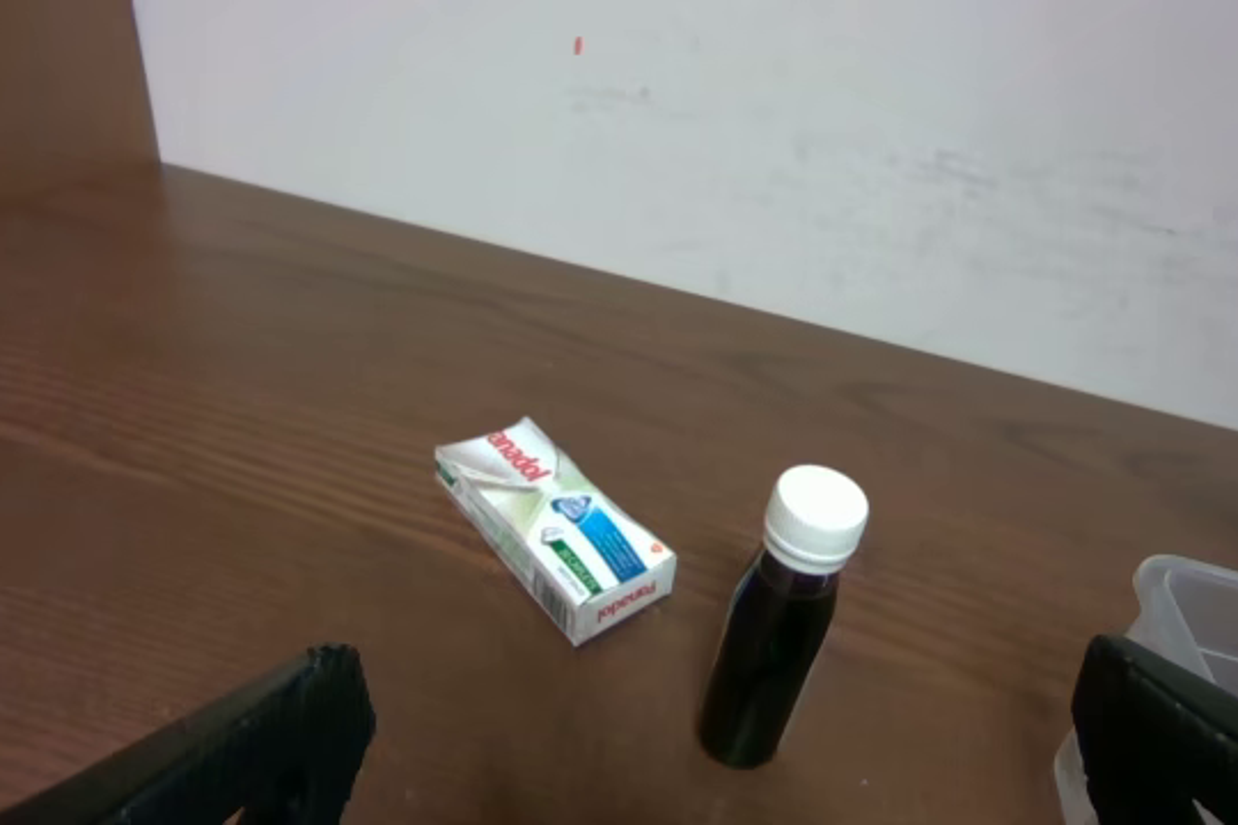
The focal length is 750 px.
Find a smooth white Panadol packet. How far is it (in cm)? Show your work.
Pixel: (590, 562)
Edge pixels: (506, 561), (593, 486)
Apparent size = √((593 - 506)² + (561 - 486)²) = 115 px
Physical size ≈ 4.8 cm
Depth = focal length × physical size / apparent size = 750 × 4.8 / 115 = 31.3 cm
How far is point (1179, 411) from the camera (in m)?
0.599
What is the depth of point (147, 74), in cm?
59.9
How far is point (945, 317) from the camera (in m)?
0.592
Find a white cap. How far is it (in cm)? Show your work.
Pixel: (819, 503)
Edge pixels: (798, 568), (831, 470)
Apparent size = √((831 - 798)² + (568 - 470)²) = 103 px
Physical size ≈ 3.2 cm
Depth = focal length × physical size / apparent size = 750 × 3.2 / 103 = 23.3 cm
